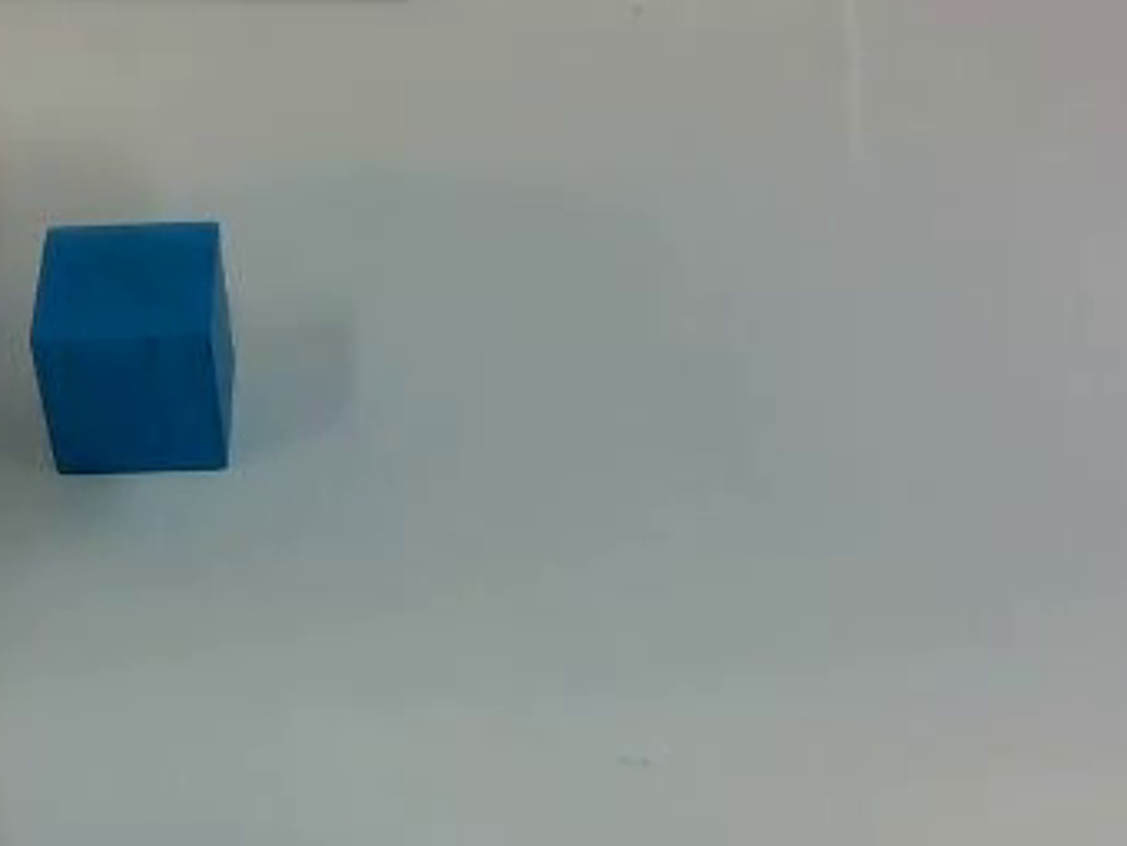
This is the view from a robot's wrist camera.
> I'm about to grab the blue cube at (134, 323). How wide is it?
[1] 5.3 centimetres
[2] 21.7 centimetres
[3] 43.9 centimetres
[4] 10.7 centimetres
[1]
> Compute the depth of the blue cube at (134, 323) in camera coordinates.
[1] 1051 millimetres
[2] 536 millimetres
[2]
